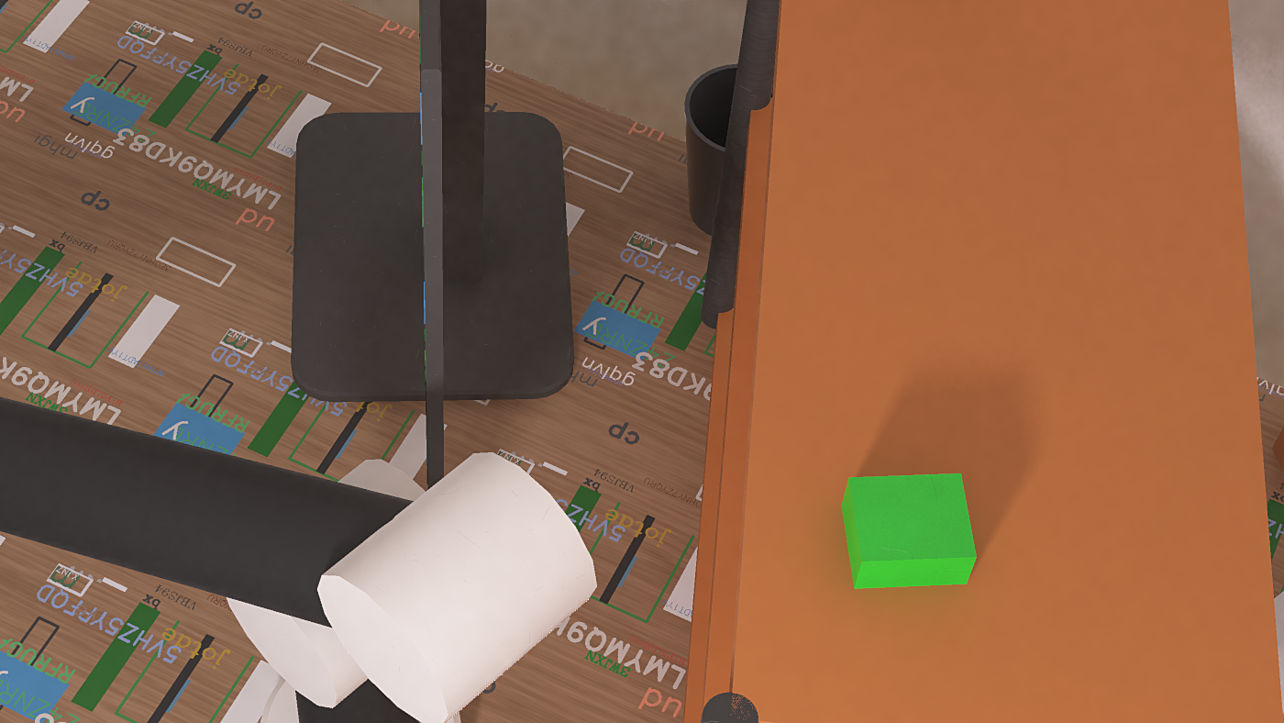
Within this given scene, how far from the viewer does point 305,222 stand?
1.46 m

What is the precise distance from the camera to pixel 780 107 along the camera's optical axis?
1.03 m

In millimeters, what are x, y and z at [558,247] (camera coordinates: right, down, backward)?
(-52, -71, -1460)

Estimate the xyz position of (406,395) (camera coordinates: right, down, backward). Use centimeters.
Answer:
(-14.0, 2.0, -139.3)

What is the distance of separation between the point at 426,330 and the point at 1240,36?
57.9 centimetres

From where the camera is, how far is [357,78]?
154.0cm

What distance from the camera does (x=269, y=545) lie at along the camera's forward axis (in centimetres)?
101.9

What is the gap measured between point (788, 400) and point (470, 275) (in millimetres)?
528

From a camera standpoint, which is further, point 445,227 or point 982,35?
point 445,227

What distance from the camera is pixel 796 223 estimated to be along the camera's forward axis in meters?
0.99

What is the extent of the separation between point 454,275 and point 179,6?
0.30 meters

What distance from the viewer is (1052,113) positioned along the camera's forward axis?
1035 mm

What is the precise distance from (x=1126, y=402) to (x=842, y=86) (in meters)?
0.20

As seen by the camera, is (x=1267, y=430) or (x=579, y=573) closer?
(x=579, y=573)

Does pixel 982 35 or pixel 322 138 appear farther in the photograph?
pixel 322 138

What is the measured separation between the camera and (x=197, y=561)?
3.417ft

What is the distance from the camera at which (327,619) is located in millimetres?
1017
